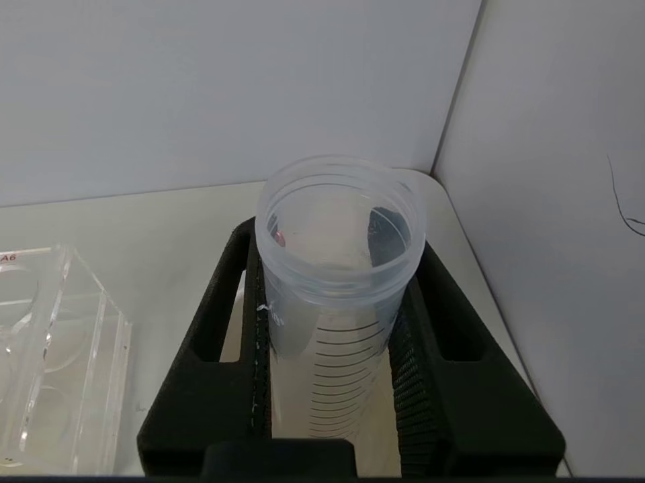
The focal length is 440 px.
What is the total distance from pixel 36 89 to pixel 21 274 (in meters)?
0.10

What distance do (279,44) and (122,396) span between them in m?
0.19

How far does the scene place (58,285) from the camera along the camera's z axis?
168 mm

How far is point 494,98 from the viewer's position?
0.727 feet

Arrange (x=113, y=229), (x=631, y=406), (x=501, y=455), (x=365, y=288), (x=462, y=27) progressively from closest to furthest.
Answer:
(x=501, y=455) → (x=365, y=288) → (x=631, y=406) → (x=462, y=27) → (x=113, y=229)

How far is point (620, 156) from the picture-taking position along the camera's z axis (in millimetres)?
149

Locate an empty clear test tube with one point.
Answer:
(338, 268)

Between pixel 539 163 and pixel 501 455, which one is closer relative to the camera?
pixel 501 455

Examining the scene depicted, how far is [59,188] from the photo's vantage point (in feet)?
0.89

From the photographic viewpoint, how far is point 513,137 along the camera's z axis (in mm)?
208

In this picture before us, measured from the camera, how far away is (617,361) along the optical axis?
15.9cm

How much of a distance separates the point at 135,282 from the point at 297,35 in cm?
16.2

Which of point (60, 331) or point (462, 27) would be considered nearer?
point (60, 331)

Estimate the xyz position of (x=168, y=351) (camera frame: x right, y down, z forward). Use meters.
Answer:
(-0.080, 0.058, 0.221)

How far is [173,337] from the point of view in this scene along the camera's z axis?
226 mm

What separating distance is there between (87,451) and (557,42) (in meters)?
0.26

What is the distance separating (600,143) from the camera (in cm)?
15.6

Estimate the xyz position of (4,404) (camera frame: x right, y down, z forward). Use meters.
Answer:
(-0.108, 0.056, 0.139)
